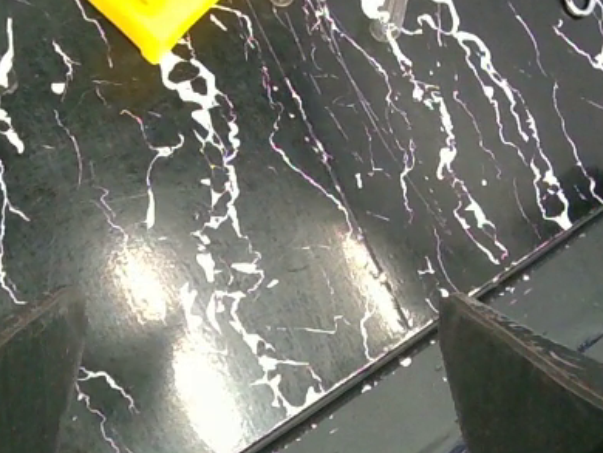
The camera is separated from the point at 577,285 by 389 mm.
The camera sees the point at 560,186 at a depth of 398 mm.
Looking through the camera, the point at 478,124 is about 379 mm away.
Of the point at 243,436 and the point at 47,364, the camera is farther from the point at 243,436.
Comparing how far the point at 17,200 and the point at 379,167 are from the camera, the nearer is the point at 17,200.
